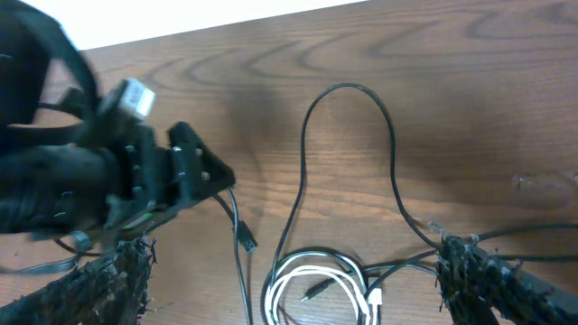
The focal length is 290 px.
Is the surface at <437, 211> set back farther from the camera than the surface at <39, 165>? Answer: Yes
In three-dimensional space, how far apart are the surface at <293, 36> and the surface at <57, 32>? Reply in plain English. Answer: distance from the surface at <293, 36> to the surface at <57, 32> is roughly 37.7 cm
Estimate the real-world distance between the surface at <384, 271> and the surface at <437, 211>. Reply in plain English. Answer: The surface at <384, 271> and the surface at <437, 211> sit about 9.0 cm from each other.
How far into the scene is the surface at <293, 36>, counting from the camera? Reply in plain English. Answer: The range from the camera to the surface at <293, 36> is 48.0 cm.
